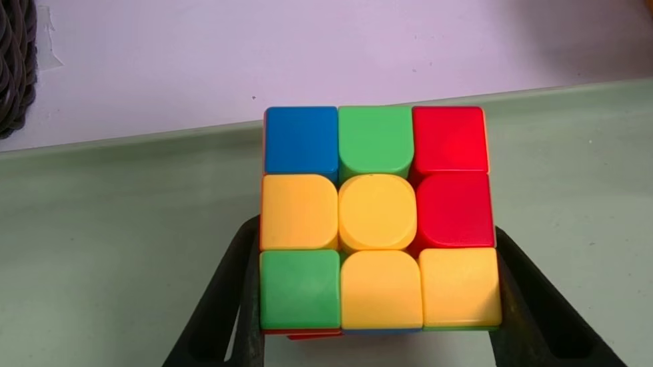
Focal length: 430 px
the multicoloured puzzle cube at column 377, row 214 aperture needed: 0.056 m
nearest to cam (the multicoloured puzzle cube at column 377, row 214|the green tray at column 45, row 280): the multicoloured puzzle cube
